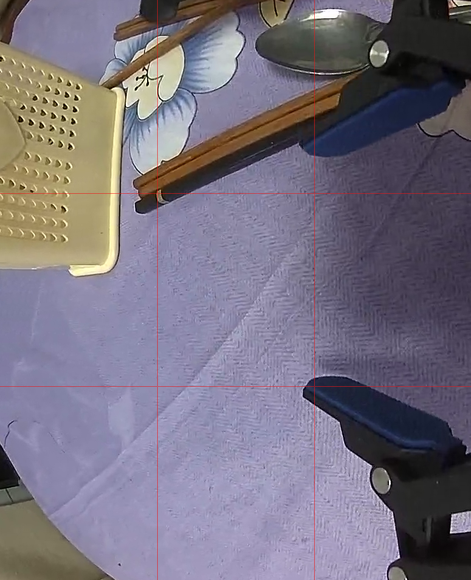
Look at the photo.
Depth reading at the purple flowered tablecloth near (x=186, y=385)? Roughly 7.3 in
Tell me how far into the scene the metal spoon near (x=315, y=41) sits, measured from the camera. Roughly 5.1 in
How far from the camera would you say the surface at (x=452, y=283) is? Roughly 4.5 in
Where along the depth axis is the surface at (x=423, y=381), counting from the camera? Roughly 4.7 in
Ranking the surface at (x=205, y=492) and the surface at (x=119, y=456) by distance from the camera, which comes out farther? The surface at (x=119, y=456)
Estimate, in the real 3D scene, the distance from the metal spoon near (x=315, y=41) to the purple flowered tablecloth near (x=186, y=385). Roughly 6.8 in
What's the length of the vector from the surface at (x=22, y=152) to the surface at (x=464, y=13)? Roughly 8.9 in
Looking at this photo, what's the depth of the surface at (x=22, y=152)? Roughly 6.6 in
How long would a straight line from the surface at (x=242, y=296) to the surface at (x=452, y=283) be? Roughly 3.6 in
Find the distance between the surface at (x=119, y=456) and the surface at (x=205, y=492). Roughly 2.9 in
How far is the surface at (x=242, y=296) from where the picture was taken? Roughly 6.6 in
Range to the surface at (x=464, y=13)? Roughly 3.9 in
